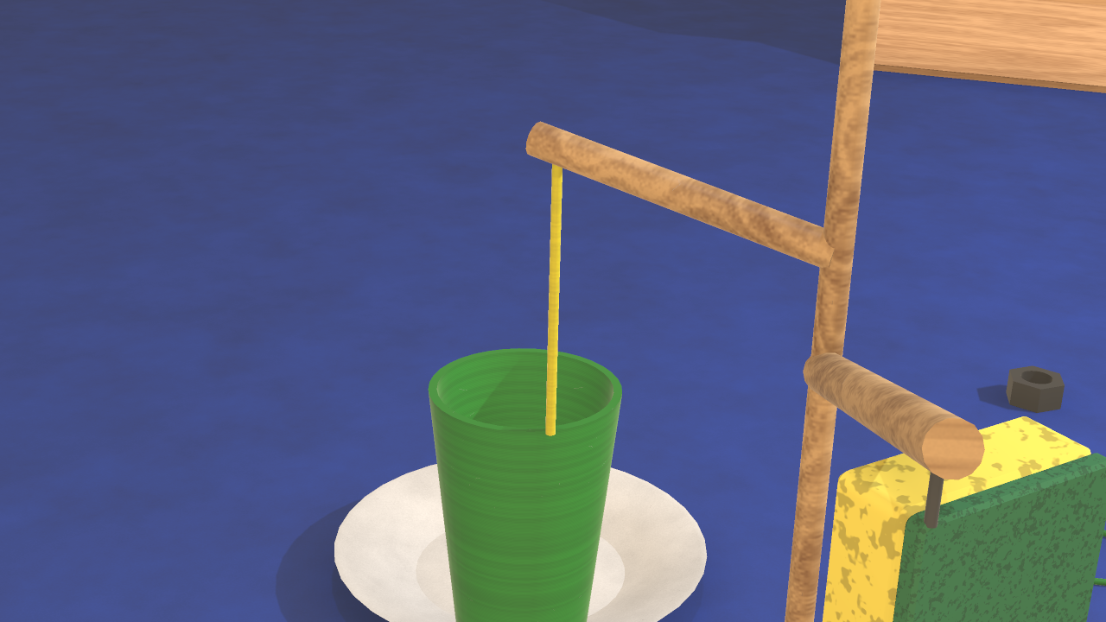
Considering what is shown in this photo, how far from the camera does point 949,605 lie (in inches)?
13.06

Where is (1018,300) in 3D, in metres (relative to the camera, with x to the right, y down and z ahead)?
(0.356, -0.008, 1.132)

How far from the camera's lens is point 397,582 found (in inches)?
28.98

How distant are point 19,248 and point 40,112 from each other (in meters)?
0.424

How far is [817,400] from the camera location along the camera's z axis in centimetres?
43.3

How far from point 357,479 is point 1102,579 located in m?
0.407

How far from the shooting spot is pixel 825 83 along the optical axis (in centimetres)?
176.6

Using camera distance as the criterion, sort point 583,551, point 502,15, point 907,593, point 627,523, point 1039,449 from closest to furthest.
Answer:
point 907,593, point 1039,449, point 583,551, point 627,523, point 502,15

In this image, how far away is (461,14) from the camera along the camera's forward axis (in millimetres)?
2097

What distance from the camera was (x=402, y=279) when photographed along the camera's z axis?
1.142 m

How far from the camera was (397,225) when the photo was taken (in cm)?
125.7

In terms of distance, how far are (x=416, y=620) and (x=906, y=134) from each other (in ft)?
3.373

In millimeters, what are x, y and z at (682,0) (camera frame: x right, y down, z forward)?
(195, -468, 2233)

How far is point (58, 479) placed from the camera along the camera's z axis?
842 mm

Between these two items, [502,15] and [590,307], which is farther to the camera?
[502,15]

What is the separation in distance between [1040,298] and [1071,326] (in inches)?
2.13

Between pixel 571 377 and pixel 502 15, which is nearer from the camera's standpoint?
pixel 571 377
